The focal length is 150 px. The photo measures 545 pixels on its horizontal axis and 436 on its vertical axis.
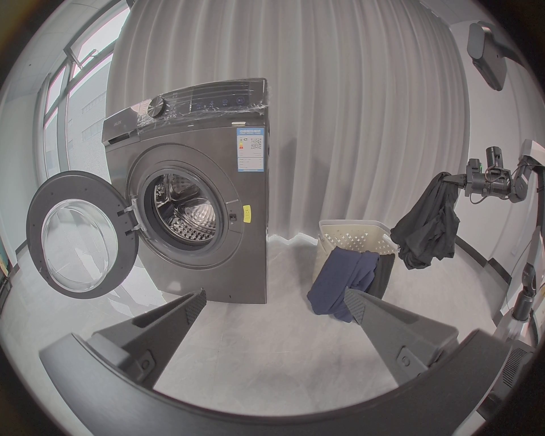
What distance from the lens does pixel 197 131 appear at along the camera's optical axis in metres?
0.314

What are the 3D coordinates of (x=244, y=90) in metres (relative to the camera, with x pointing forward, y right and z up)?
(0.273, -0.065, 0.295)

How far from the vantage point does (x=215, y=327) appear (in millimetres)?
520

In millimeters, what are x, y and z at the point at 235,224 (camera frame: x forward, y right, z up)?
(442, -113, -22)

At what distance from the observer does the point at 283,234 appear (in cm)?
112.0

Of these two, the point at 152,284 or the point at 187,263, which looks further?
the point at 152,284

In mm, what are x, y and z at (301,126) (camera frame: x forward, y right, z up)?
(755, 163, 527)

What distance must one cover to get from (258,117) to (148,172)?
369 mm

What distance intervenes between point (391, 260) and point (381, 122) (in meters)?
0.876

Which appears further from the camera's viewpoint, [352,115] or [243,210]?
[352,115]

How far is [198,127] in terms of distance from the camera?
308 mm

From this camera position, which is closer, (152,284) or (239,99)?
(239,99)

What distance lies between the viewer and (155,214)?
48.3cm

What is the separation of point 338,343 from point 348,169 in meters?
0.976

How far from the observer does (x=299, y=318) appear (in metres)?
0.581

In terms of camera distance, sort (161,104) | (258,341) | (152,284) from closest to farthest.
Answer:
(161,104) < (258,341) < (152,284)

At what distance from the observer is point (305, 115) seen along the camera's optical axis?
29.55 inches

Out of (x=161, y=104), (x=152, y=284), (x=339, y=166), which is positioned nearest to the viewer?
(x=161, y=104)

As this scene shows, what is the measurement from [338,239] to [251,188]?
55.7 centimetres

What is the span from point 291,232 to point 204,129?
0.913 m

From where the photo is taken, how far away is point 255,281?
1.809 ft

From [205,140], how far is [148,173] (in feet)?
0.760

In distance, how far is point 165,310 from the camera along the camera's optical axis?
0.060 meters
